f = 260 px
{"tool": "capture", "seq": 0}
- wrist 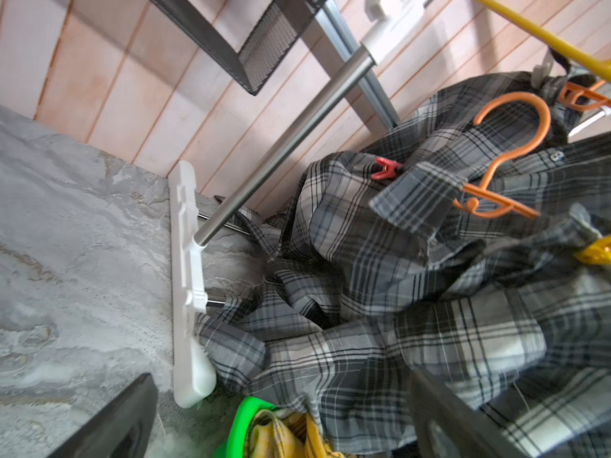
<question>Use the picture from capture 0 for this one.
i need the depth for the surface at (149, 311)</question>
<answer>31.5cm.</answer>
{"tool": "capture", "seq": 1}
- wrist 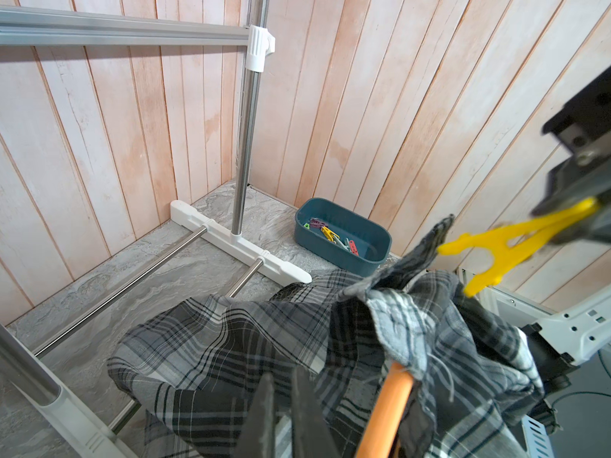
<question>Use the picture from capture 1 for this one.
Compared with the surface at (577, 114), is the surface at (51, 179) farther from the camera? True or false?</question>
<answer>True.</answer>
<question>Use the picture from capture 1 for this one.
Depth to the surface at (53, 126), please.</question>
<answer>33.7cm.</answer>
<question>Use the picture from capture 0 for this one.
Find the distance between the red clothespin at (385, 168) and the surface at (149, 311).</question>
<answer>35.8cm.</answer>
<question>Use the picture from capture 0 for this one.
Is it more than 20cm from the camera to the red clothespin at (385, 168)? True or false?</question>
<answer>True.</answer>
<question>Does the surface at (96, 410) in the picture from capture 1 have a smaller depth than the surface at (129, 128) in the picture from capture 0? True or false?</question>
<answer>True.</answer>
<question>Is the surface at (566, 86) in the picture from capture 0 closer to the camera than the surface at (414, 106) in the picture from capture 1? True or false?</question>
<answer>True.</answer>
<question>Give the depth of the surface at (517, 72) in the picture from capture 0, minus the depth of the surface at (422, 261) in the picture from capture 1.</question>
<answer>33.4cm.</answer>
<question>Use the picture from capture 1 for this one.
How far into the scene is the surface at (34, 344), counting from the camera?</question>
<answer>35.2cm.</answer>
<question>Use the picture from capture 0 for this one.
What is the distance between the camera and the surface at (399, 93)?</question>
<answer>55.6cm.</answer>
